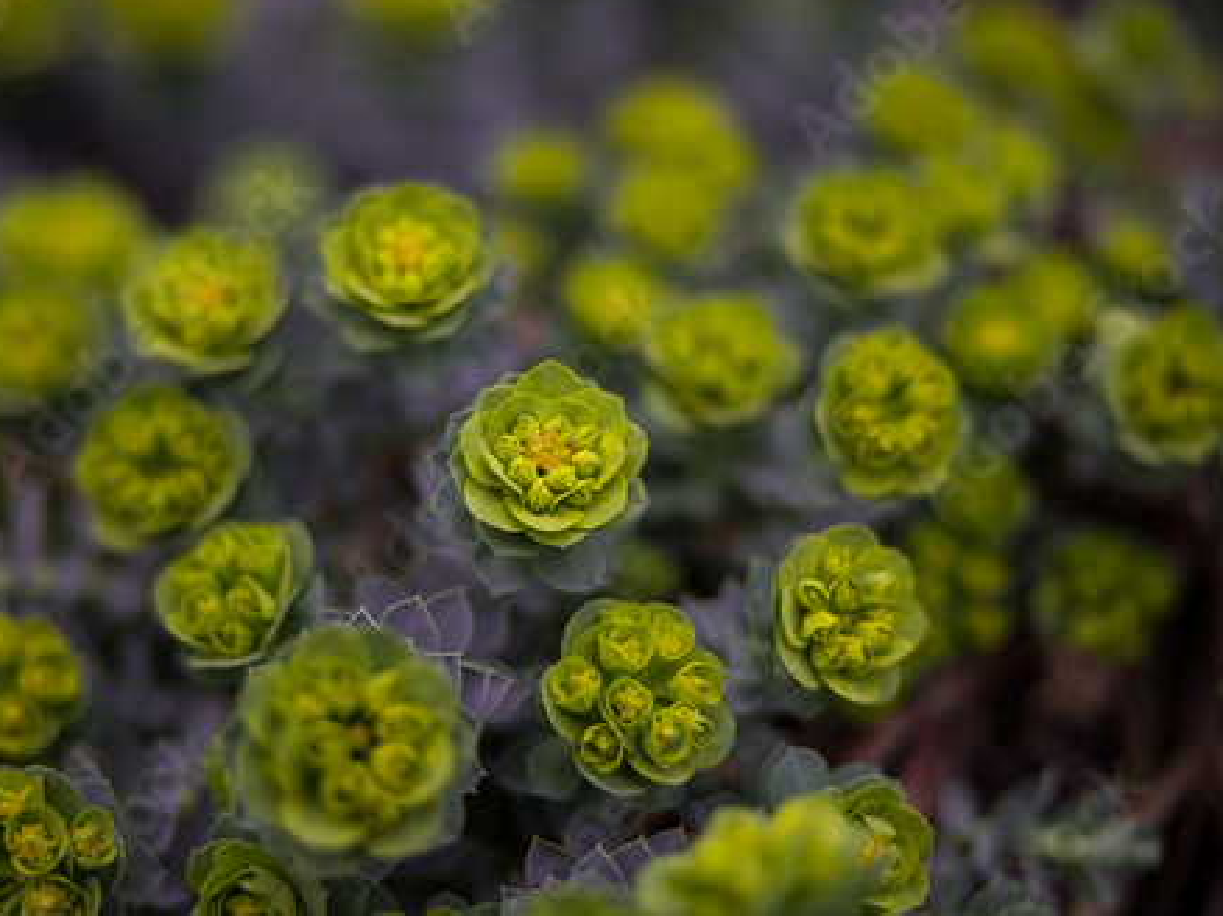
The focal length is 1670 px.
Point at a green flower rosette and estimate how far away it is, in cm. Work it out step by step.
Position in the image: (350, 749)
Opposite edges: (216, 744), (473, 755)
Apparent size = √((473 - 216)² + (755 - 744)²) = 257 px
Physical size ≈ 5.3 cm
Distance = focal length × physical size / apparent size = 1670 × 5.3 / 257 = 34.4 cm
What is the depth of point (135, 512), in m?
0.432
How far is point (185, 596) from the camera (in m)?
0.397
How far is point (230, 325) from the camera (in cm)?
43.4
